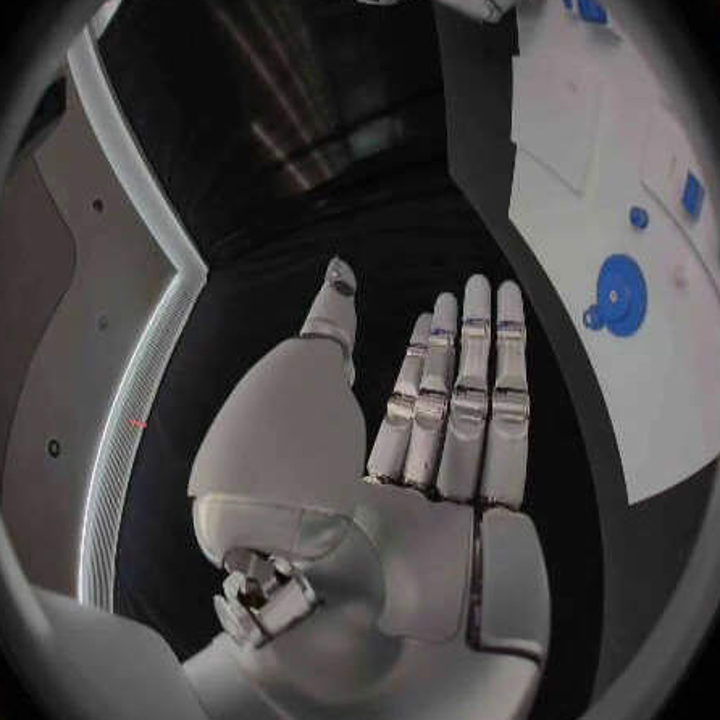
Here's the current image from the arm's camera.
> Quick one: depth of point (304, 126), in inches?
32.3 inches
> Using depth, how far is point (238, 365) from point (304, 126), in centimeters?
97.6 centimeters
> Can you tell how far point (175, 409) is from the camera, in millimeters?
928 millimeters
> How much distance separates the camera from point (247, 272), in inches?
47.6 inches
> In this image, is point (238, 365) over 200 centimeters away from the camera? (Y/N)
N
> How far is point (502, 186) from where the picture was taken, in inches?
10.9 inches
